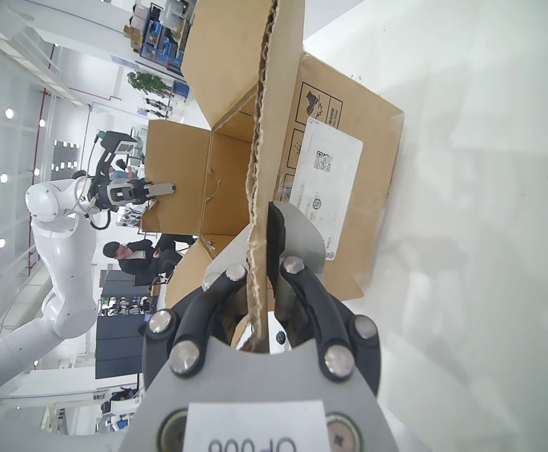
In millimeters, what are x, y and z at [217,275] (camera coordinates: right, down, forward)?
(-21, 24, 87)

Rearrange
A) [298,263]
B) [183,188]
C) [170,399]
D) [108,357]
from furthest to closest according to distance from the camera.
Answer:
[108,357], [183,188], [298,263], [170,399]

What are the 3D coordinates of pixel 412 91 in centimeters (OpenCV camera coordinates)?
(18.8, -16.3, 24.9)

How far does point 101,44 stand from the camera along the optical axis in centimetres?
404.8

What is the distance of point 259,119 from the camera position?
0.092 meters

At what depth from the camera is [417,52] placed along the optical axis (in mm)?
246

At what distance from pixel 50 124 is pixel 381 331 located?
819.5cm

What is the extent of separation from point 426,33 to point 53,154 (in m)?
7.999

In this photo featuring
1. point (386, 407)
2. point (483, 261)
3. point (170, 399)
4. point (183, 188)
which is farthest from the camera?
point (183, 188)

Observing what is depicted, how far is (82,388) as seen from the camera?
3932mm

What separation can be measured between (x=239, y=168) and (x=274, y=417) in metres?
0.453

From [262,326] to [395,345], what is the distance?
0.244 meters

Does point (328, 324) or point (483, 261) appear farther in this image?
point (483, 261)

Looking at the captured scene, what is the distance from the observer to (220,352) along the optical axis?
0.061 m

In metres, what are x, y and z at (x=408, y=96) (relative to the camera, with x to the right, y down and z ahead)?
(0.185, -0.159, 0.252)

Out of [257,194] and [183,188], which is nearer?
[257,194]

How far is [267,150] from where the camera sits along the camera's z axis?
96 mm

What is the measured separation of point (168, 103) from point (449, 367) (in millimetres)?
6814

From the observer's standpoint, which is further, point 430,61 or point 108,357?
point 108,357

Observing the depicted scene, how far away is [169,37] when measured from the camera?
4.167m

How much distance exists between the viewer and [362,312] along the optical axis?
0.898 ft

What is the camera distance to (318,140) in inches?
6.71

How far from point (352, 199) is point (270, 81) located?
0.149m
